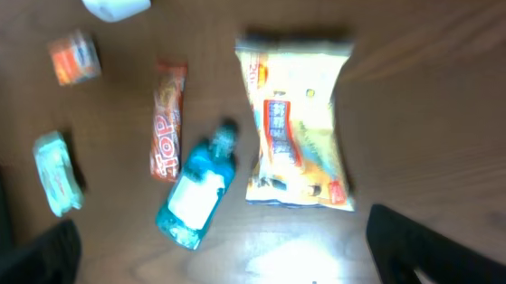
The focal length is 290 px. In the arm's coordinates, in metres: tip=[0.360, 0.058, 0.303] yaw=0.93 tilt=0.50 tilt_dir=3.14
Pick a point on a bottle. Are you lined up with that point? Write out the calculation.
Bottle: pixel (207, 174)
Spot straight below the gripper: (285, 149)
Offset right in the picture ≈ -0.101 m
Offset up in the picture ≈ -0.038 m
Picture right, in the arm's axes = (cos(yaw), sin(yaw)) = (cos(0.93), sin(0.93)) = (0.598, 0.802)
Picture up, in the arm's axes = (-sin(yaw), cos(yaw)) = (-0.802, 0.598)
Move = offset right · picture right + offset up · picture up = -0.101 · (0.598, 0.802) + (-0.038) · (-0.802, 0.598) = (-0.030, -0.104) m
Target = tip + move = (0.360, 0.058) + (-0.030, -0.104) = (0.330, -0.046) m
Length of the move = √((-0.030)² + (-0.104)²) = 0.108 m
Lined up (within 0.02 m)? 0.108 ≥ 0.02, so no
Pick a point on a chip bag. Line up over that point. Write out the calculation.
Chip bag: pixel (291, 69)
Spot straight below the gripper: (285, 149)
Offset right in the picture ≈ 0.007 m
Offset up in the picture ≈ 0.094 m
Picture right, in the arm's axes = (cos(yaw), sin(yaw)) = (cos(0.93), sin(0.93)) = (0.598, 0.802)
Picture up, in the arm's axes = (-sin(yaw), cos(yaw)) = (-0.802, 0.598)
Move = offset right · picture right + offset up · picture up = 0.007 · (0.598, 0.802) + 0.094 · (-0.802, 0.598) = (-0.071, 0.062) m
Target = tip + move = (0.360, 0.058) + (-0.071, 0.062) = (0.289, 0.120) m
Length of the move = √((-0.071)² + 0.062²) = 0.094 m
Lined up to begin with (within 0.02 m)? 0.094 ≥ 0.02, so no
